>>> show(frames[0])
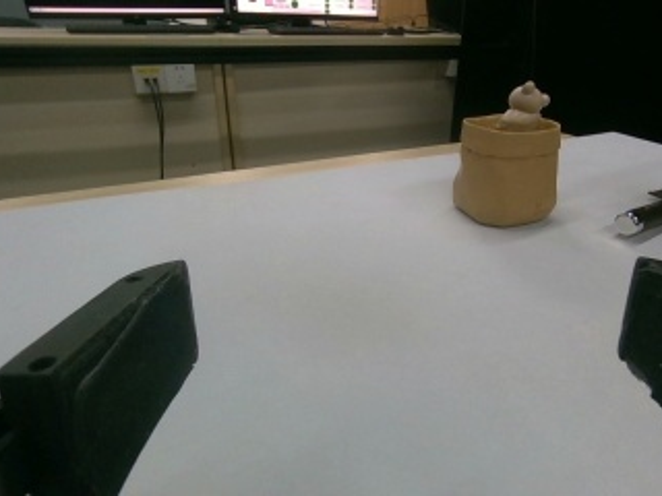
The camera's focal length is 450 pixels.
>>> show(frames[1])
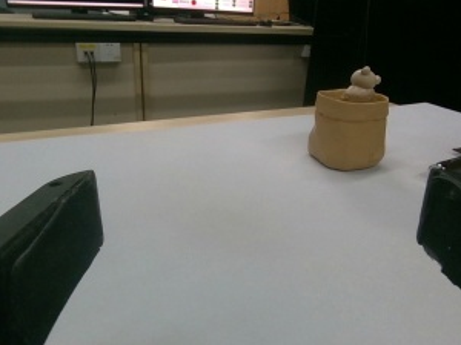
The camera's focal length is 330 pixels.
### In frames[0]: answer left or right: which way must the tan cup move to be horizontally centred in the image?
left

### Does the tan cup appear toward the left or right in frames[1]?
right

